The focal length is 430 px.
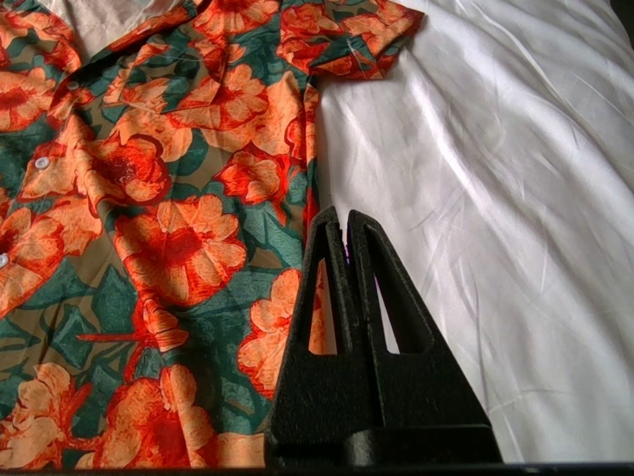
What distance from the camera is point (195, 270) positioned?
12.45 inches

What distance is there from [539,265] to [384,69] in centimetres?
24.3

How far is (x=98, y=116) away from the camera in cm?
40.9

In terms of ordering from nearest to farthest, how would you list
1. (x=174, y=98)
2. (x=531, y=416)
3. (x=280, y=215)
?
(x=531, y=416), (x=280, y=215), (x=174, y=98)

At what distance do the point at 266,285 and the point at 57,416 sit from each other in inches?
6.08

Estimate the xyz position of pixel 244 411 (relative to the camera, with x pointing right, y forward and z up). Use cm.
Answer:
(-4.5, 25.5, -10.5)

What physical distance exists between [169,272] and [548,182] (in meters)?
0.309

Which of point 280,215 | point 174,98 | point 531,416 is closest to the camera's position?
point 531,416

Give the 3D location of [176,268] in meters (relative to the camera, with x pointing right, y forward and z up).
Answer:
(-0.106, 0.317, -0.023)

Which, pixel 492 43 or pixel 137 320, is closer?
pixel 137 320

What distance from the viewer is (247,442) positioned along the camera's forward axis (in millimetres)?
239

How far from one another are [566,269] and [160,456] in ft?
0.977

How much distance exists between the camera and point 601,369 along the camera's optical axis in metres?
0.268

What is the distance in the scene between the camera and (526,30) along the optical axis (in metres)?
0.460

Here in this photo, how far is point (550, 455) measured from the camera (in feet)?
0.799

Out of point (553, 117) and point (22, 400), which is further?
point (553, 117)

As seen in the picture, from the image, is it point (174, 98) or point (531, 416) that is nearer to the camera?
point (531, 416)

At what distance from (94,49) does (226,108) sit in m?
0.188

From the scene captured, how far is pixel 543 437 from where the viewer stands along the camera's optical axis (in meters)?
0.250

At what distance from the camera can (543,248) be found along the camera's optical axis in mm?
313

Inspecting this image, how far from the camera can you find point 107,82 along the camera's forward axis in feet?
1.419

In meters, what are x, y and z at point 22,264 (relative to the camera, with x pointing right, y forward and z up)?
(-0.226, 0.321, -0.021)

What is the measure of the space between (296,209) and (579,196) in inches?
8.90
